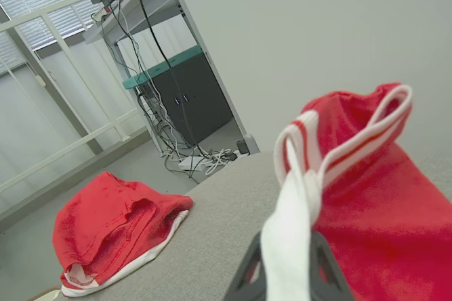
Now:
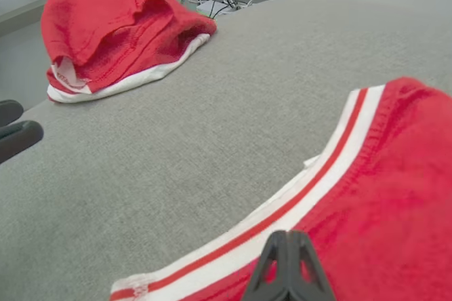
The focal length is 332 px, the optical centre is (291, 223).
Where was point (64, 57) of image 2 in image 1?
[74, 263]
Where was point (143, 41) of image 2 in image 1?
[136, 233]
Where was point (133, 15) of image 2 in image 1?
[125, 215]
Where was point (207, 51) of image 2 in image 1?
[188, 225]
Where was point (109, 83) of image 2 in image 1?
[112, 273]
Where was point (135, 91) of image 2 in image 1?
[134, 274]
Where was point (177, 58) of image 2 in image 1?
[164, 237]
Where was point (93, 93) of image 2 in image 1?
[100, 285]
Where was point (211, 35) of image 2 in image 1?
[189, 210]
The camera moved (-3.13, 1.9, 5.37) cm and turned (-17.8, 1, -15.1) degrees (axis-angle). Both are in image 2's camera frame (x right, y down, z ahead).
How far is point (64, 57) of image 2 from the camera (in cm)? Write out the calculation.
Same point in image 1: (74, 263)
Lens distortion: too large to triangulate
Depth by eye ~ 28.9 cm
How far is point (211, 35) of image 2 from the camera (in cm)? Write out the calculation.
Same point in image 1: (189, 210)
Lens distortion: small
With the camera's turn undone = (189, 210) rotated by (17.8, -1, 15.1) degrees = (196, 73)
Shift in y = 73 - 35 = 38 px
Pixels from centre = 73 - 223 = -150 px
Depth = (focal length * move down - pixels from centre * move ahead) / shift = (332 * 1.9 - (-150) * 5.37) / 38 = (630.8 - (-805.5)) / 38 = 1436.3 / 38 = 37.8 cm
